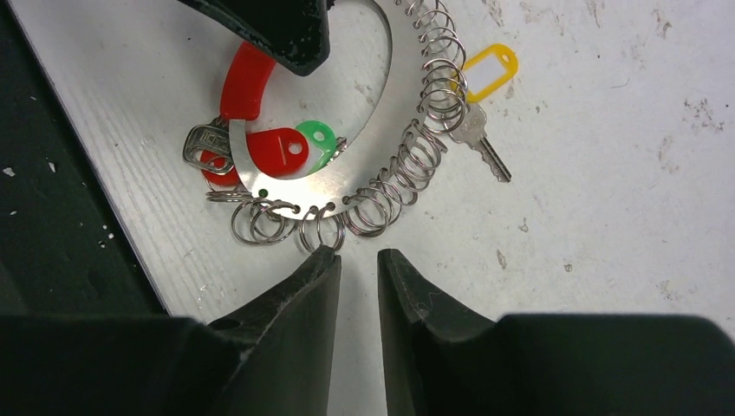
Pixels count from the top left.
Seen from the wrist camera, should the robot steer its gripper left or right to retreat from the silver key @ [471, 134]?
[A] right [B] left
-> [B]
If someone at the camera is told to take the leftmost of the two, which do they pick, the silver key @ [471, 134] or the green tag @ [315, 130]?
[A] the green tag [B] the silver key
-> [A]
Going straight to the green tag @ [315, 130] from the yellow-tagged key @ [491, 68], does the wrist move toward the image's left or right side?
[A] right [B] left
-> [B]
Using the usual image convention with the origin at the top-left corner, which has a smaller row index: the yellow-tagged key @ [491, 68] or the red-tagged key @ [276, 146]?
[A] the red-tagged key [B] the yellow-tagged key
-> [B]
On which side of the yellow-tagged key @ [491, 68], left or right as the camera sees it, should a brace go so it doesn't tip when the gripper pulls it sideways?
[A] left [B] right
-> [A]
